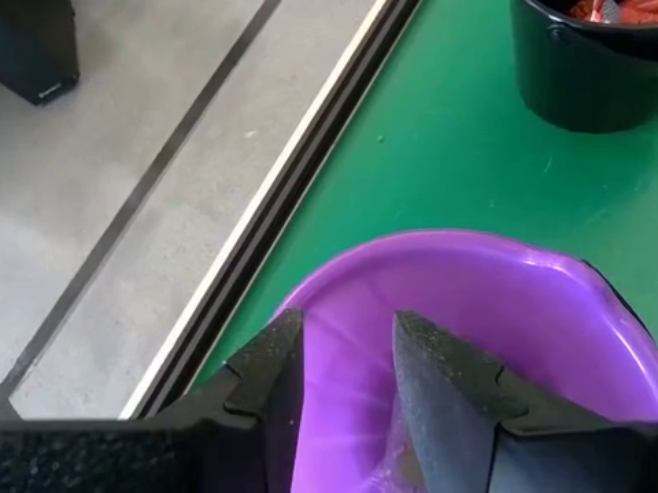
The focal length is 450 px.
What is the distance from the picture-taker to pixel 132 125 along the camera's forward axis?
1.729 metres

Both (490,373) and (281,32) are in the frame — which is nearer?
(490,373)

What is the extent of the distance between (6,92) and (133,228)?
1241 mm

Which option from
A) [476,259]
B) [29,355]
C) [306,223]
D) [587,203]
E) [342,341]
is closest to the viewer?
[476,259]

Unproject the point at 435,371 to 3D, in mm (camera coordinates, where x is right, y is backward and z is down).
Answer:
(18, -78, 22)

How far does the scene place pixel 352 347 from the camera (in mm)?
255

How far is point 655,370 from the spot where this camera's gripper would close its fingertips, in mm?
115

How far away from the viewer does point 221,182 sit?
1483 mm

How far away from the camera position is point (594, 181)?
1.024 ft

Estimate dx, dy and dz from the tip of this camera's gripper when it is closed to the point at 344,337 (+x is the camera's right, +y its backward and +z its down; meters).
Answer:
(0.003, -0.133, 0.030)

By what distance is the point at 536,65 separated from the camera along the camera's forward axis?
0.288 m

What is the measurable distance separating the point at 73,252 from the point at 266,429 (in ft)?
5.919

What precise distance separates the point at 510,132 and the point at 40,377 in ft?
5.428

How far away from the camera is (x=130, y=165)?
5.425 ft

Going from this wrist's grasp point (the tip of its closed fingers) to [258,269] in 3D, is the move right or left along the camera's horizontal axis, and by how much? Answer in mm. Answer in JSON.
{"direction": "left", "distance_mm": 64}

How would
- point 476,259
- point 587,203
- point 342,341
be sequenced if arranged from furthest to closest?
point 587,203 → point 342,341 → point 476,259

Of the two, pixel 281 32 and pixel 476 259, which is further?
pixel 281 32

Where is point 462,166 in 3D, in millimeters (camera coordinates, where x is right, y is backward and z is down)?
(102, -346, -62)

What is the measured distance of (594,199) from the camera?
0.308 meters

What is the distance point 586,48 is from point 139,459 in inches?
11.02

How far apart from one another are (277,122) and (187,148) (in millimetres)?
359

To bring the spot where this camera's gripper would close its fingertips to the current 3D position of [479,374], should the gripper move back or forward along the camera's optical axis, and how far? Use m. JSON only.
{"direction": "back", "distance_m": 0.037}

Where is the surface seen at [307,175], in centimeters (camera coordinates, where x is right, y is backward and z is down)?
(-1.9, -38.1, -6.0)

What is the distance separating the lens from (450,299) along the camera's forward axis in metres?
0.227

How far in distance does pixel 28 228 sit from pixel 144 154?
1.927 feet

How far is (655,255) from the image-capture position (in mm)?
285
